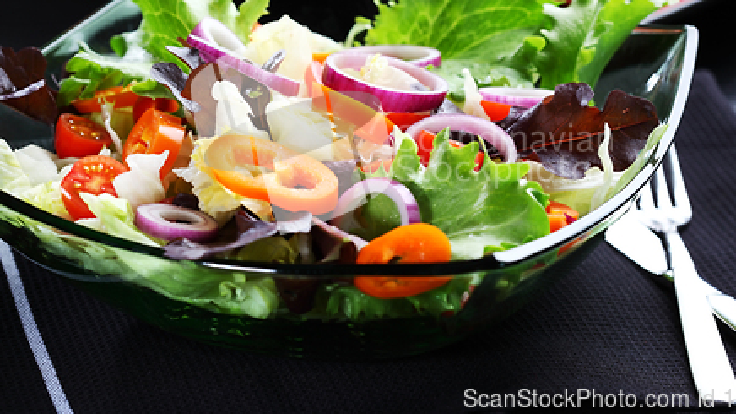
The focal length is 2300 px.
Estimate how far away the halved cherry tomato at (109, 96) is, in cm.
93.5
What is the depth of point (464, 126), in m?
0.899
